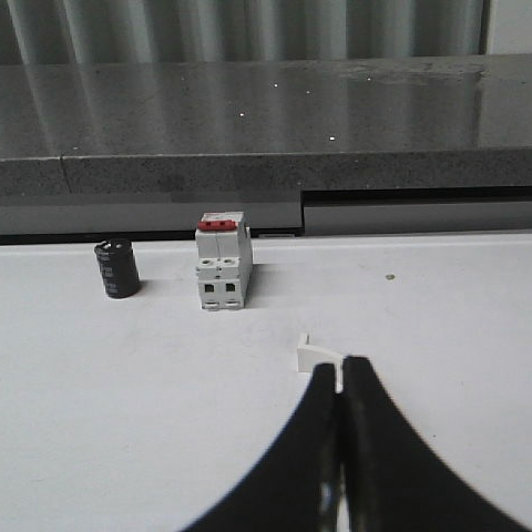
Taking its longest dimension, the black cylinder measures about 2.1 in.
